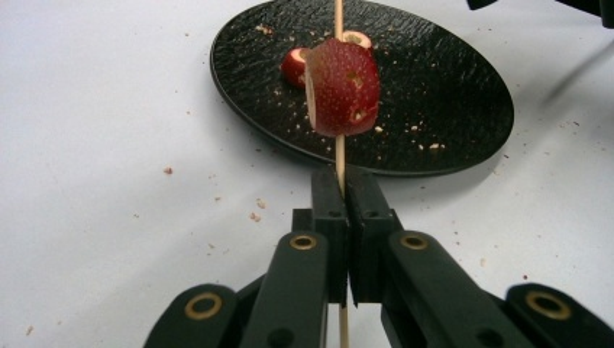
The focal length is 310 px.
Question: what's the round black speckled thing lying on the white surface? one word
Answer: Plate

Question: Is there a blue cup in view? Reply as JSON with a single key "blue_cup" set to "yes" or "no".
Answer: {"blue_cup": "no"}

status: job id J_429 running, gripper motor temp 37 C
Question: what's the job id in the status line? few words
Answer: Job id is J_429

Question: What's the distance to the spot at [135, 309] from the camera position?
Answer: 12.2 centimeters.

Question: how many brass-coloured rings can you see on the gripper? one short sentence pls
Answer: There are four brass-coloured rings on the gripper.

